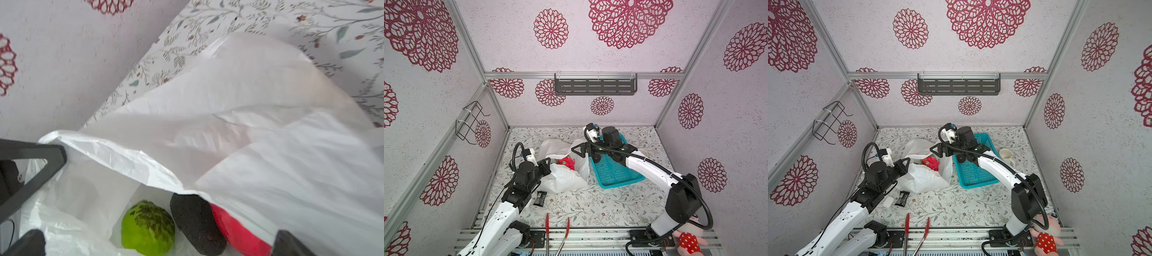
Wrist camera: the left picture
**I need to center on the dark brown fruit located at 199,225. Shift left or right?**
Pretty sure it's right.

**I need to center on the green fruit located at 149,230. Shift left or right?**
Pretty sure it's left.

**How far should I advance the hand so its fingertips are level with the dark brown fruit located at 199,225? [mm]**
Estimated 139 mm.

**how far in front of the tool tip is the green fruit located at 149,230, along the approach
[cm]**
Approximately 15.5 cm.

